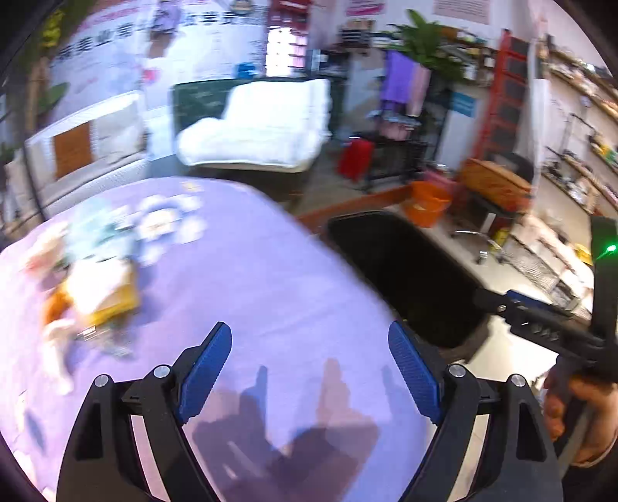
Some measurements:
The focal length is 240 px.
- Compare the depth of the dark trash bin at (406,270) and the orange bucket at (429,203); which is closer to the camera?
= dark trash bin
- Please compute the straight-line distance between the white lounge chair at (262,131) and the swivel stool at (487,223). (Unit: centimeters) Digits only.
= 166.8
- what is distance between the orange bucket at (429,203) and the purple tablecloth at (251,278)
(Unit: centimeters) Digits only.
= 151.7
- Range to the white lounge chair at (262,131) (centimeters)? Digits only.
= 133.2
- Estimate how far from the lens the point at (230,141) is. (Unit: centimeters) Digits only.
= 105.5
